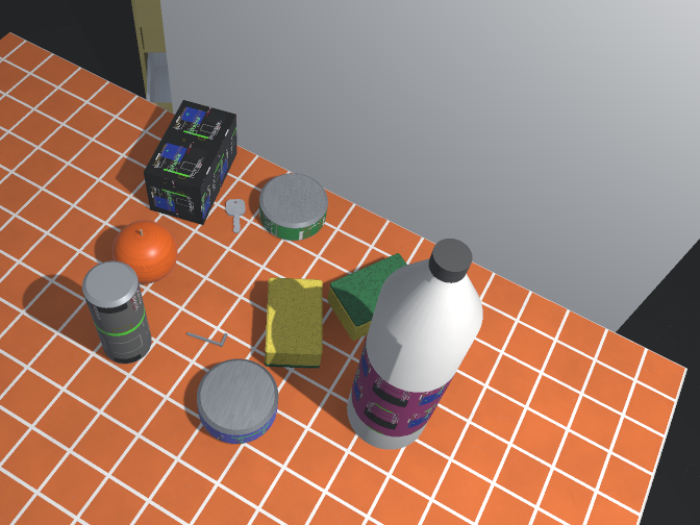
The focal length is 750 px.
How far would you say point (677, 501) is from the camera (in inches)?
70.33

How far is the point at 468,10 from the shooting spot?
3.619 ft

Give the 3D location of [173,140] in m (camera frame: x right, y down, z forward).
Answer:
(-0.213, -0.148, 0.896)

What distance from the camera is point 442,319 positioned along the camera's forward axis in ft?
1.930

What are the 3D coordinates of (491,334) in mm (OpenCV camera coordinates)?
(166, 85, 889)

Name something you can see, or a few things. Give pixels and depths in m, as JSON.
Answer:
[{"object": "sponge", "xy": [294, 323], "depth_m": 0.823}, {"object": "bottle", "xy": [415, 346], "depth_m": 0.603}, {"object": "can", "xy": [293, 206], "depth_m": 0.914}]

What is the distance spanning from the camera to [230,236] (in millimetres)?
921

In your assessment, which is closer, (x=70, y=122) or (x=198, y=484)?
(x=198, y=484)

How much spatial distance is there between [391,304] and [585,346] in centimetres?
38.3

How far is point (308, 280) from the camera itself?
0.855 metres

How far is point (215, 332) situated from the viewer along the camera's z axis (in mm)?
848

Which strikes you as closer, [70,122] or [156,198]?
[156,198]

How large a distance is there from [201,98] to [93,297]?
944 mm

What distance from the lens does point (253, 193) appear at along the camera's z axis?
3.156 ft

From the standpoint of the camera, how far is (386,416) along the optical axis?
2.378 ft

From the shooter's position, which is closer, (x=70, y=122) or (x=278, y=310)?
(x=278, y=310)

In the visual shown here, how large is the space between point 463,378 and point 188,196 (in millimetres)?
384

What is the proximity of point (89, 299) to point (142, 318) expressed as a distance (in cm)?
7.1
